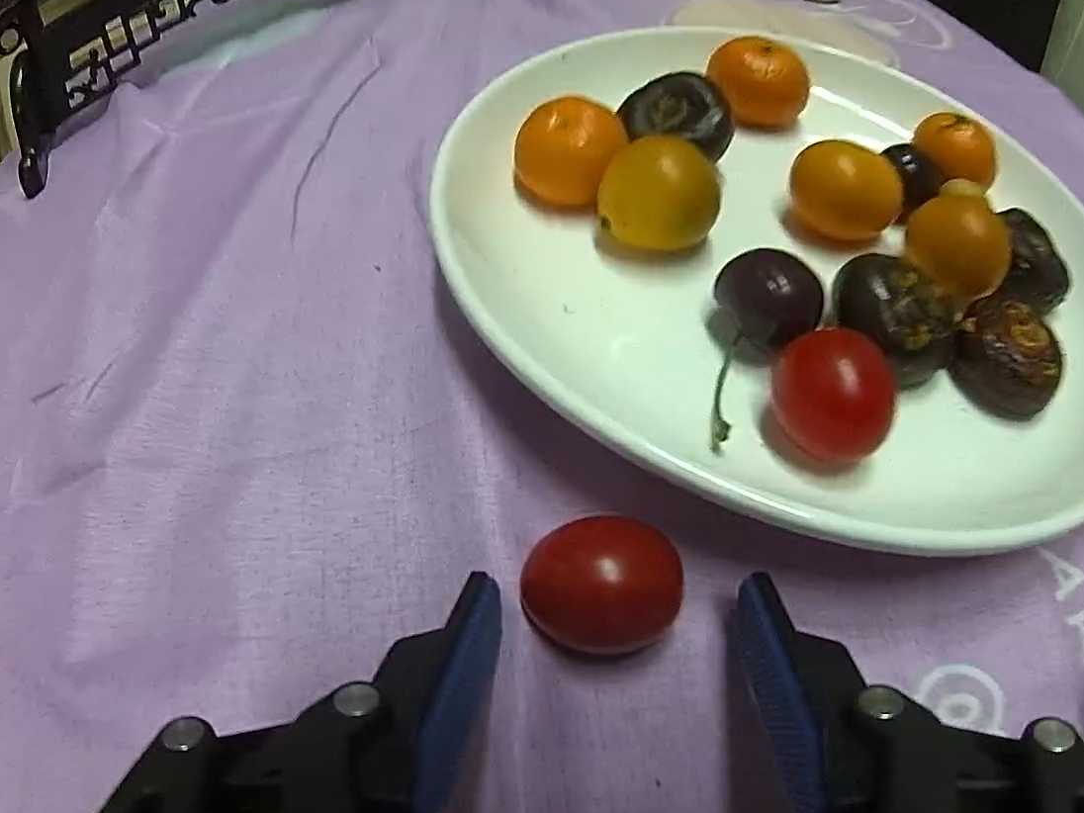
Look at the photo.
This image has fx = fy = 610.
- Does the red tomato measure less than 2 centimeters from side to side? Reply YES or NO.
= NO
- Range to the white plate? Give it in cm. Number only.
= 16.5
